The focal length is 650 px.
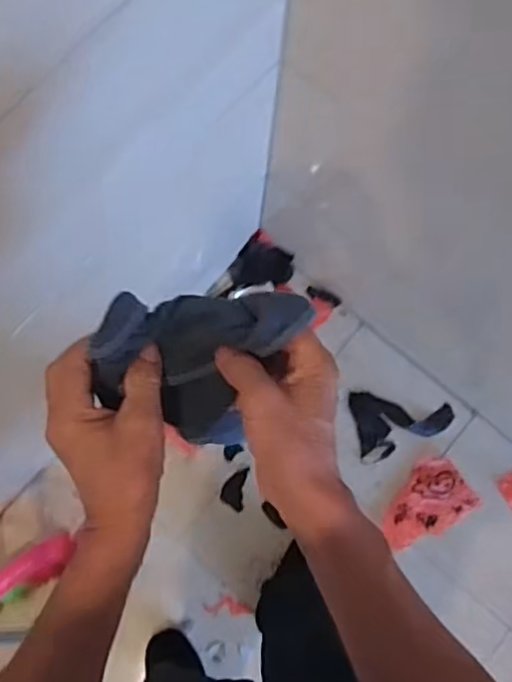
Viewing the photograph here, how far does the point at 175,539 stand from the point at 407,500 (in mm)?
470

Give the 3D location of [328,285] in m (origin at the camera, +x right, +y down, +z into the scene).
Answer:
(0.154, -0.117, 1.413)

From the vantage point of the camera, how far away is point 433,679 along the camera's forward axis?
0.35 m

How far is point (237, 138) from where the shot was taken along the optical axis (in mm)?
980

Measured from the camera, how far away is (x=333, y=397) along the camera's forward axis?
0.41 meters

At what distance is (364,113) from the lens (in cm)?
112.7

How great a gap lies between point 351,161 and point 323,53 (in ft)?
0.64

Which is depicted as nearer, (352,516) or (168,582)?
(352,516)

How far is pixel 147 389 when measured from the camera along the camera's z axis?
1.359 feet

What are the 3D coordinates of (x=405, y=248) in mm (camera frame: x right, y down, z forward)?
(281, -172, 1251)

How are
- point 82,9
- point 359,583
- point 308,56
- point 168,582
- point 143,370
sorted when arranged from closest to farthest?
point 359,583 → point 143,370 → point 82,9 → point 308,56 → point 168,582

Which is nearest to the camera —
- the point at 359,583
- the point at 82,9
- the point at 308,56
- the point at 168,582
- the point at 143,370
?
the point at 359,583

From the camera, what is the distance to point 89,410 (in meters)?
0.40

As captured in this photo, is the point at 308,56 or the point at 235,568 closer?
the point at 308,56

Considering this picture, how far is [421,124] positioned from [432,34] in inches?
5.36

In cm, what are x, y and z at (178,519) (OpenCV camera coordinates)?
(-15.3, 35.3, 125.7)

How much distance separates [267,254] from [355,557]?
43.71 inches

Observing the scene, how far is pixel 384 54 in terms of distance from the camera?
3.450ft

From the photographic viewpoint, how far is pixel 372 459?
1350 millimetres

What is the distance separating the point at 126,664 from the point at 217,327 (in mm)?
985

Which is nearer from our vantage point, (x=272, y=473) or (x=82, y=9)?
(x=272, y=473)

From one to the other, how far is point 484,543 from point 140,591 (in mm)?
684

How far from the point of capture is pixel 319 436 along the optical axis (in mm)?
389
